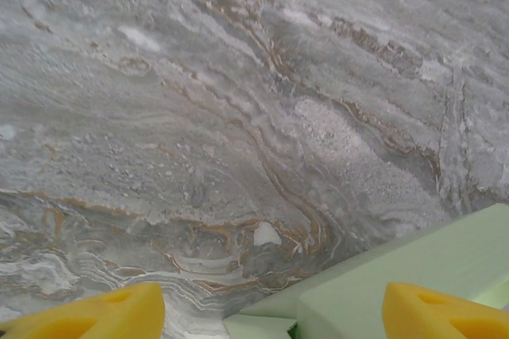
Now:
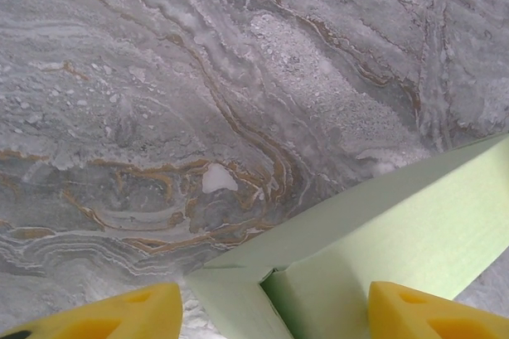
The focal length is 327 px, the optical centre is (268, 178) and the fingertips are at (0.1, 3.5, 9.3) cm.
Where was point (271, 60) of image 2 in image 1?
[310, 137]
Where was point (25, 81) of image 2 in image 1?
[132, 158]
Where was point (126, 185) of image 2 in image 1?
[197, 237]
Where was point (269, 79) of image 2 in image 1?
[309, 152]
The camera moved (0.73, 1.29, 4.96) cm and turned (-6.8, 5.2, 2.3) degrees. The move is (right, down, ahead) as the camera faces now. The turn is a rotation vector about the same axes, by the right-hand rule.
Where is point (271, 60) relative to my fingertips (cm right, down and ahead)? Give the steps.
Match in image 1: (310, 137)
Lens distortion: small
Without the rotation = (310, 137) rotated by (6.8, -5.2, -2.3) degrees = (278, 96)
Shift in y = 96 - 60 = 36 px
Pixels from centre = 96 - 178 = -82 px
Depth = (focal length × move down - pixels from centre × move ahead) / shift = (327 × 1.29 - (-82) × 4.96) / 36 = (421.83 - (-406.72)) / 36 = 828.55 / 36 = 23.0 cm
Right of the camera = (x - centre x) × depth / focal length = (271 - 268) × 23.0 / 327 = 0.2 cm
Down from the camera = (y - centre y) × depth / focal length = (60 - 178) × 23.0 / 327 = -8.3 cm
Offset = (right, down, depth) - fingertips = (0.2, -8.3, 23.0) - (0.1, 3.5, 9.3) = (0.1, -11.8, 13.7) cm
Between the fingers? no
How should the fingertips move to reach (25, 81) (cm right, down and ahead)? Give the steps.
Match in image 1: (132, 158)
Lens distortion: small
Without the rotation = (132, 158) rotated by (6.8, -5.2, -2.3) degrees = (92, 123)
Shift in x = 92 - 25 = 67 px
Pixels from centre = 92 - 268 = -176 px
Depth = (focal length × move right - pixels from centre × move ahead) / shift = (327 × 0.73 - (-176) × 4.96) / 67 = (238.71 - (-872.96)) / 67 = 1111.67 / 67 = 16.6 cm
Right of the camera ≈ -12.6 cm
Down from the camera ≈ -5.0 cm
Offset = (right, down, depth) - fingertips = (-12.6, -5.0, 16.6) - (0.1, 3.5, 9.3) = (-12.7, -8.5, 7.3) cm
Between the fingers? no
